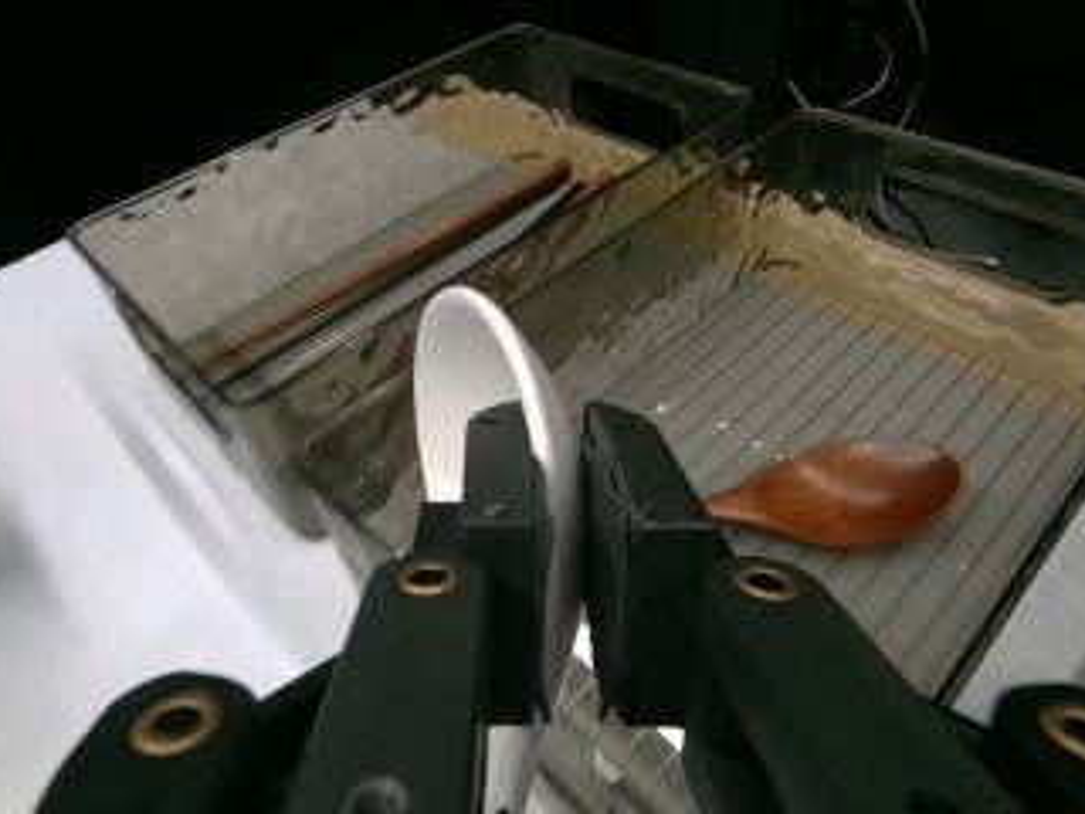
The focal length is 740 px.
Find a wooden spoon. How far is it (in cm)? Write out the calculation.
Position in the image: (835, 493)
Endpoints: (832, 442), (832, 547)
Apparent size = 547 - 442 = 105 px
True size ~ 3.6 cm
Depth = focal length * true size / apparent size = 740 * 3.6 / 105 = 25.4 cm
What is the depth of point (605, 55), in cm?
36.9
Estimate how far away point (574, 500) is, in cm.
9.3
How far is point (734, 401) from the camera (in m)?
0.298
